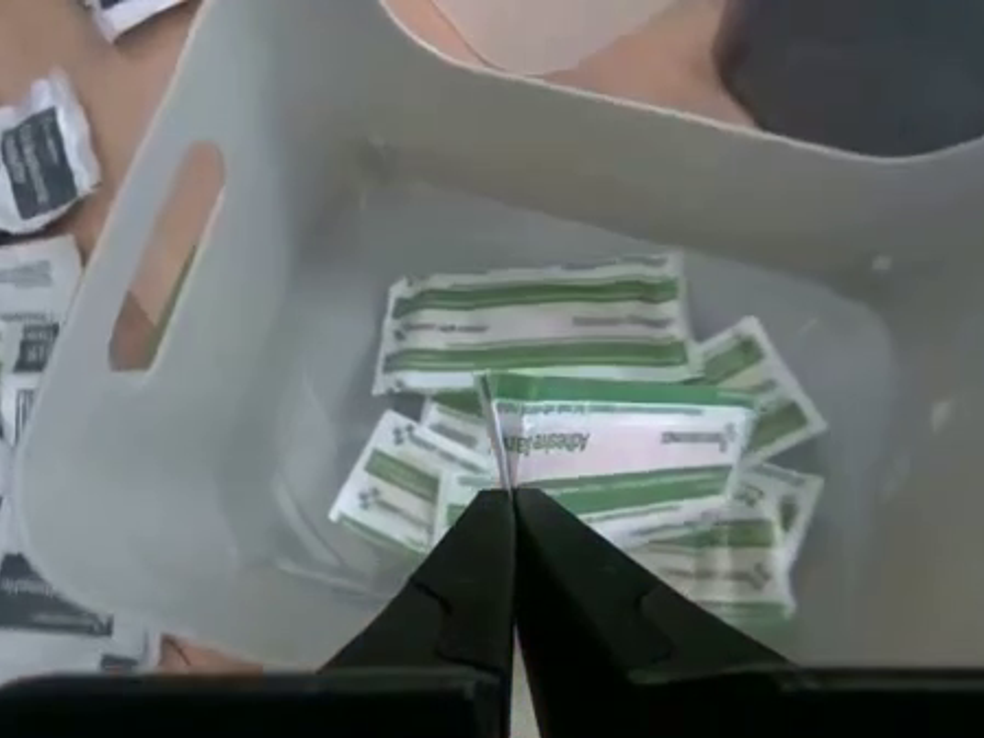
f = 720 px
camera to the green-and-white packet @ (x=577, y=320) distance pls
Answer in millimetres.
Close to 196 millimetres.
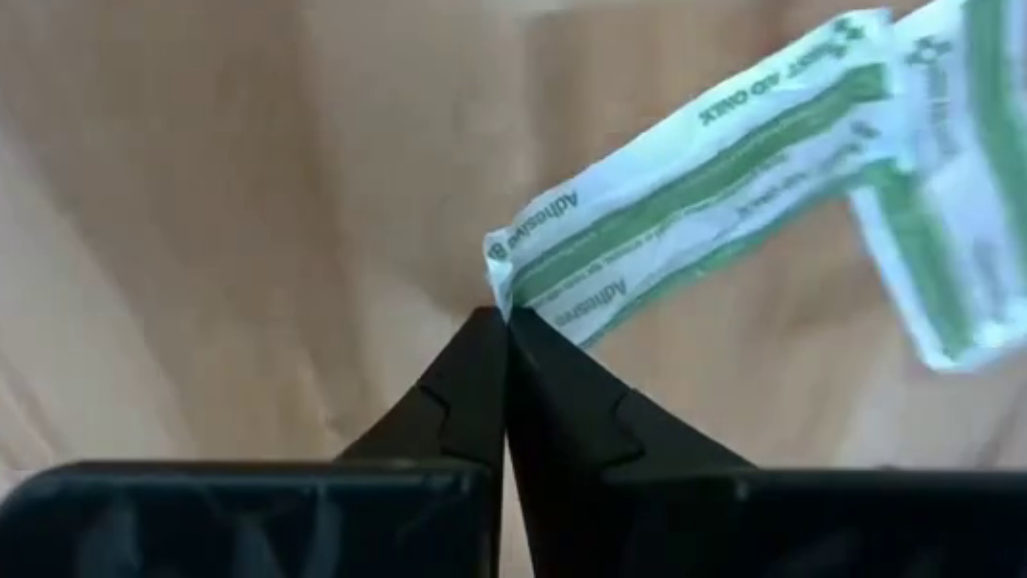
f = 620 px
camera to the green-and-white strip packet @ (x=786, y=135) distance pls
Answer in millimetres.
Close to 104 millimetres.
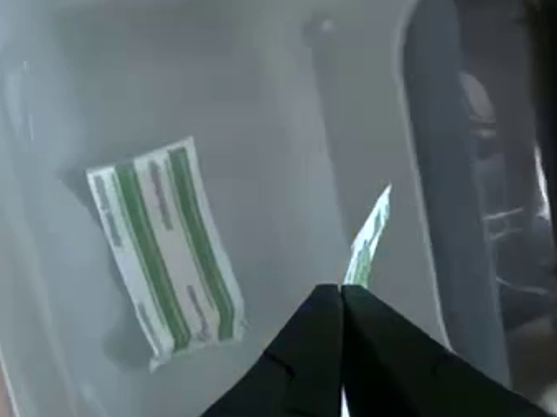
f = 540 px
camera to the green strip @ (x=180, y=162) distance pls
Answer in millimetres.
Close to 204 millimetres.
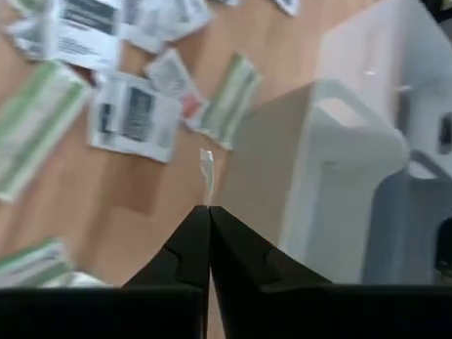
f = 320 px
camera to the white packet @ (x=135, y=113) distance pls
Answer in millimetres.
Close to 219 millimetres.
